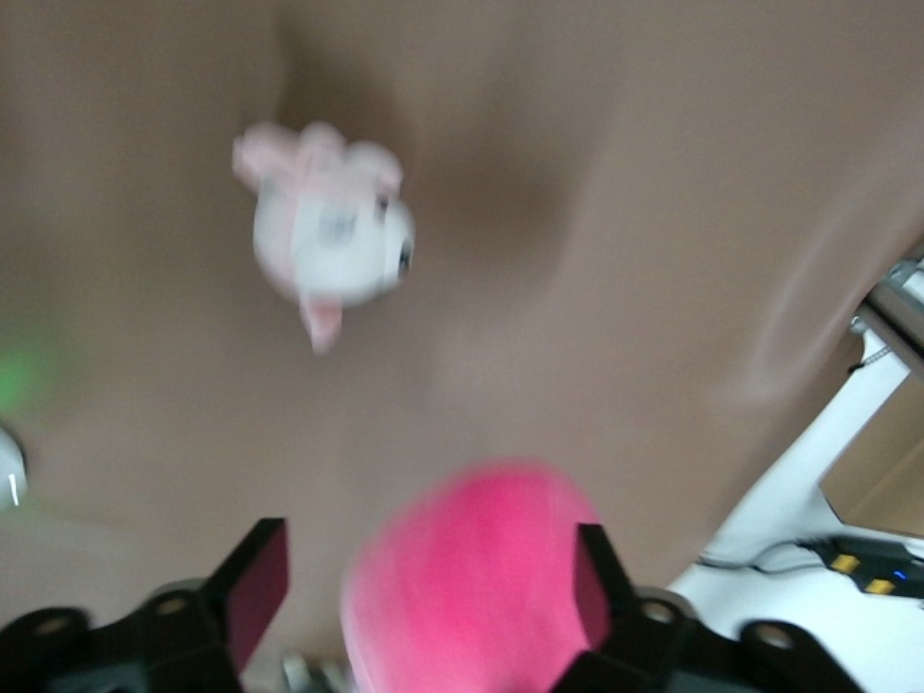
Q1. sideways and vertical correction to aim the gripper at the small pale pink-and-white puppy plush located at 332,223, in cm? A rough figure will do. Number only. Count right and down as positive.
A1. [-8, -13]

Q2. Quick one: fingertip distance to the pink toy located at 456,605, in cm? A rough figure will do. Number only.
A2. 3

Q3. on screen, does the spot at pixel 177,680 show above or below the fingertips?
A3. below

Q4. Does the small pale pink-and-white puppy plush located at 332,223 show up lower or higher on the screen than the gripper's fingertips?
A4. higher

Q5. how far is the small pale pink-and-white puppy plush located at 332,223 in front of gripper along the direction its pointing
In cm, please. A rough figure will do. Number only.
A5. 24

